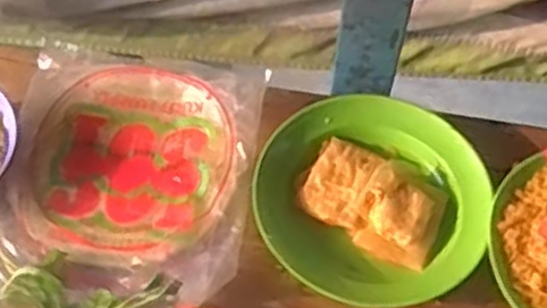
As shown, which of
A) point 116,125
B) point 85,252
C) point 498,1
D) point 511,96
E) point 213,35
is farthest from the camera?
point 511,96

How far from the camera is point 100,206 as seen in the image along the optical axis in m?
0.781

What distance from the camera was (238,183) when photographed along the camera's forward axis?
0.792 meters

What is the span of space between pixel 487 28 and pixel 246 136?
0.405m

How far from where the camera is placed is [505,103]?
6.507 ft

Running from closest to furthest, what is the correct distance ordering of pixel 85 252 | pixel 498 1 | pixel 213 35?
1. pixel 85 252
2. pixel 498 1
3. pixel 213 35

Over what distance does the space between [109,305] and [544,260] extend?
1.259 ft

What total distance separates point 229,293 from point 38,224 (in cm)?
19.1

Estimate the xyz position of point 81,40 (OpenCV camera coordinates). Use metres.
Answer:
(-0.270, -0.159, 1.158)

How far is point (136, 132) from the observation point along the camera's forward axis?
0.825m

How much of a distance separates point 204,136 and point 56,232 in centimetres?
16.7

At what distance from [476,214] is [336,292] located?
15.2 centimetres

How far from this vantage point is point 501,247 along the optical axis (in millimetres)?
761

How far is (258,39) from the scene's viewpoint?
1118 millimetres

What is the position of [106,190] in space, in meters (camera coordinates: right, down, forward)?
(-0.159, 0.035, 0.788)

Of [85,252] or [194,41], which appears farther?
[194,41]

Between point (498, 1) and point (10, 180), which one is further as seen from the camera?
point (498, 1)

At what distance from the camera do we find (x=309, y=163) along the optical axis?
0.807 m

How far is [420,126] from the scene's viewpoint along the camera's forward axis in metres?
0.841

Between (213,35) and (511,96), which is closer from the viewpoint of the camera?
(213,35)

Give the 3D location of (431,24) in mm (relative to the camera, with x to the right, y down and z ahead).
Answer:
(198, -162, 1043)

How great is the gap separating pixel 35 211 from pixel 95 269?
0.091m

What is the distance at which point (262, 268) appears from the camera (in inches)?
29.81
